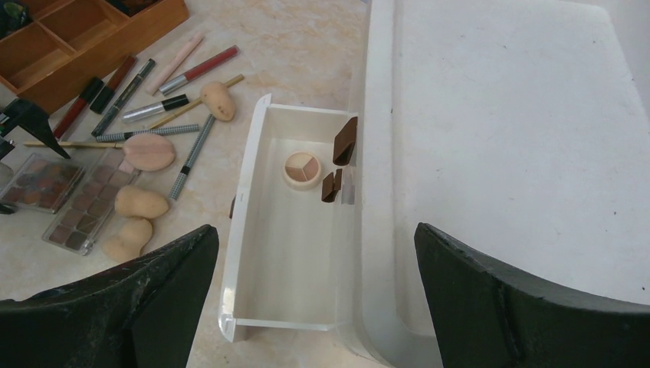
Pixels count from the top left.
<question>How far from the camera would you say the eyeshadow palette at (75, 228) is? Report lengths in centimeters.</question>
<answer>approx. 38.4cm</answer>
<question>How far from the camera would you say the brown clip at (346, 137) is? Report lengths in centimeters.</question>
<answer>approx. 22.7cm</answer>
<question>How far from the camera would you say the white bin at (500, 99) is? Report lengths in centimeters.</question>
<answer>approx. 20.6cm</answer>
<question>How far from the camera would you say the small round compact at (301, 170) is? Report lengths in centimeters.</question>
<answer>approx. 41.7cm</answer>
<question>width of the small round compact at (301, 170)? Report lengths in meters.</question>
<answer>approx. 0.048m</answer>
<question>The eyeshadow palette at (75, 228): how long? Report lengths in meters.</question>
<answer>approx. 0.121m</answer>
